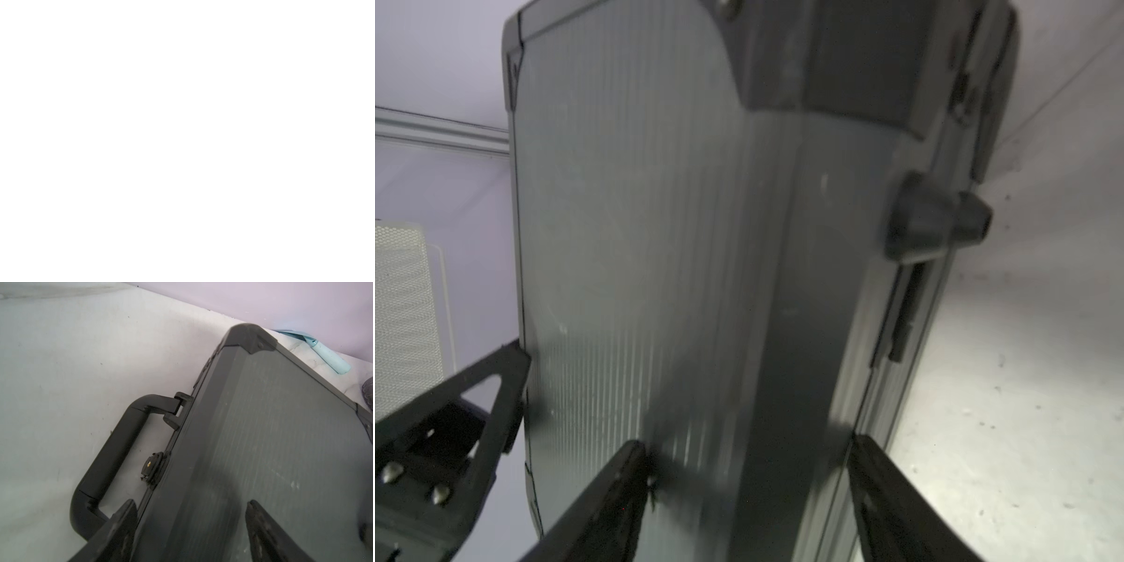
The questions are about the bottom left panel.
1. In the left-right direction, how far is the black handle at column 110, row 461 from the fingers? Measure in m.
My estimate is 0.075 m left.
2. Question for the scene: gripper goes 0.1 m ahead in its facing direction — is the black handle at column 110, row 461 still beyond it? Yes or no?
no
